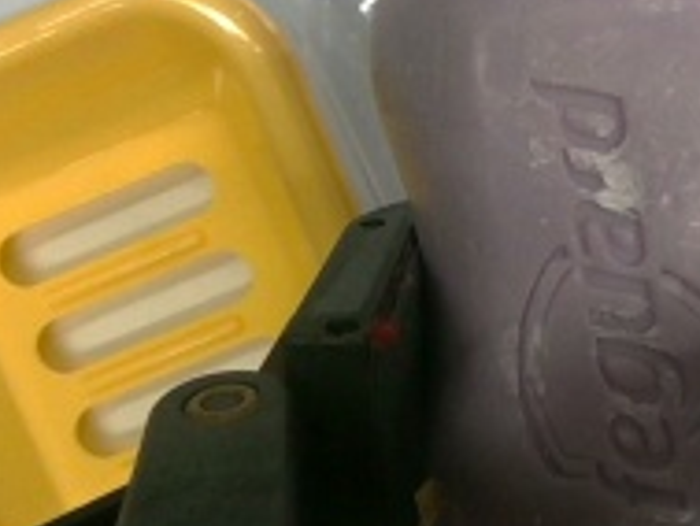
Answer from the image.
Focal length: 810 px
The camera sees the yellow soap dish @ (16, 257) at a depth of 163 mm.
The camera sees point (142, 361) at a depth of 162 mm.
The camera sees the purple soap bar @ (612, 257) at a depth of 75 mm.
The camera sees point (538, 516) at a depth of 78 mm.
The camera sees point (109, 190) at a depth of 158 mm.
The camera sees point (683, 150) at a depth of 73 mm.
